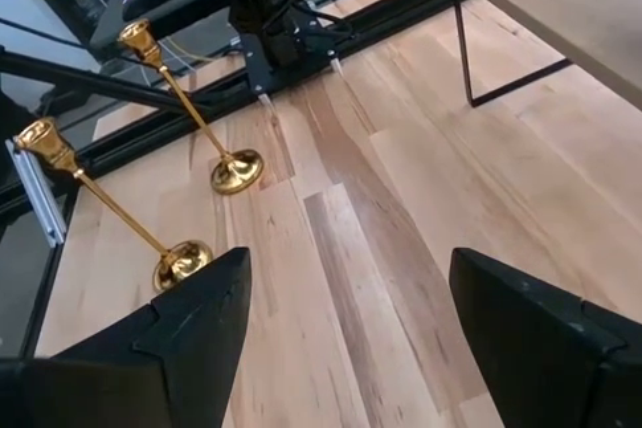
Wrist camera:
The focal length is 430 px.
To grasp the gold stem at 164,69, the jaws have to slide left.
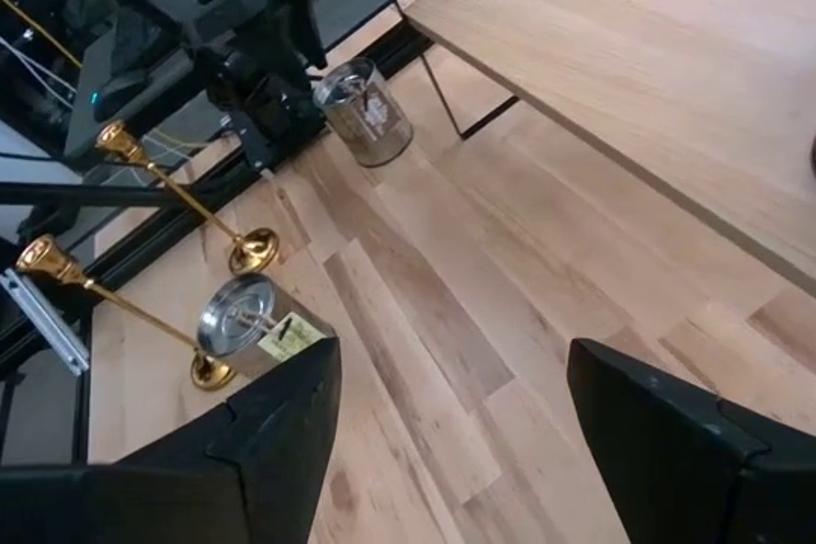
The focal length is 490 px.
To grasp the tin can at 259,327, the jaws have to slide left.
